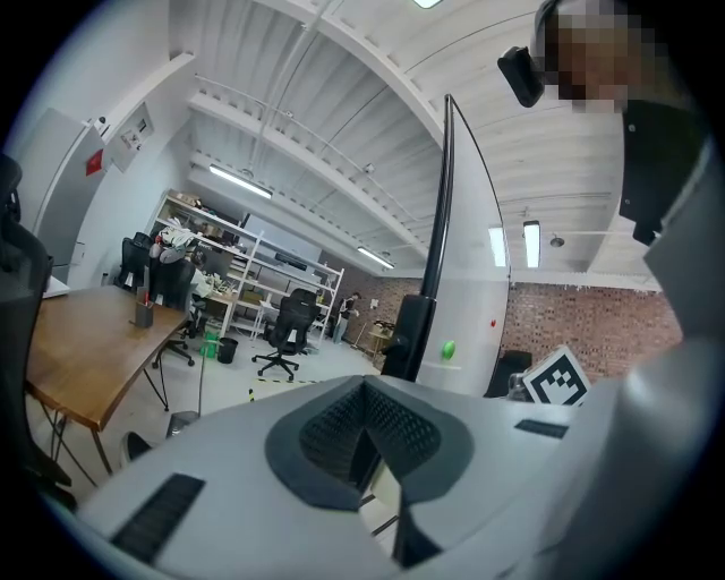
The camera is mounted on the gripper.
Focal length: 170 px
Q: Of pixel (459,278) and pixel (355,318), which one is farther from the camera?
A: pixel (355,318)
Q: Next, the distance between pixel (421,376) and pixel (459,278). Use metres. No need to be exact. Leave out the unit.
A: 0.2
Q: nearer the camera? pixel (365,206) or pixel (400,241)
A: pixel (365,206)
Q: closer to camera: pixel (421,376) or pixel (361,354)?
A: pixel (421,376)
